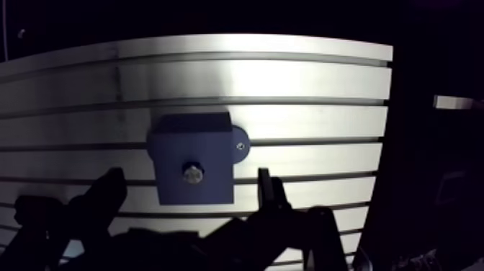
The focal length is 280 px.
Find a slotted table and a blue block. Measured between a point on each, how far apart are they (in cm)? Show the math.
Slotted table: pixel (310, 80), depth ~ 30.0 cm
Blue block: pixel (209, 155), depth ~ 24.7 cm
Difference in the image plane ~ 13.5 cm
Depth difference = 30.0 - 24.7 = 5.3 cm
Straight-line distance = sqrt(difference in the image plane**2 + depth difference**2) = sqrt(13.5**2 + 5.3**2) = 14.5 cm
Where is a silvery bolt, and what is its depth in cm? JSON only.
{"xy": [192, 171], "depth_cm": 24.2}
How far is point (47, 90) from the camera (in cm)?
27.8
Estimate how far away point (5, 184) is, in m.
0.319
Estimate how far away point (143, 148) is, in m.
0.318
